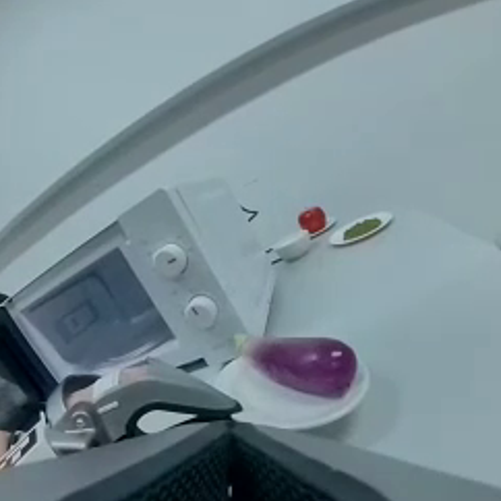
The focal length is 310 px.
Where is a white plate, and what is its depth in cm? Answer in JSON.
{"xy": [381, 216], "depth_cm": 67.9}
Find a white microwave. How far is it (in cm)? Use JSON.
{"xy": [174, 280], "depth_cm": 39.2}
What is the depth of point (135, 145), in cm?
145.9
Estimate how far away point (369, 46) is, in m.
1.173
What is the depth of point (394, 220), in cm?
63.8
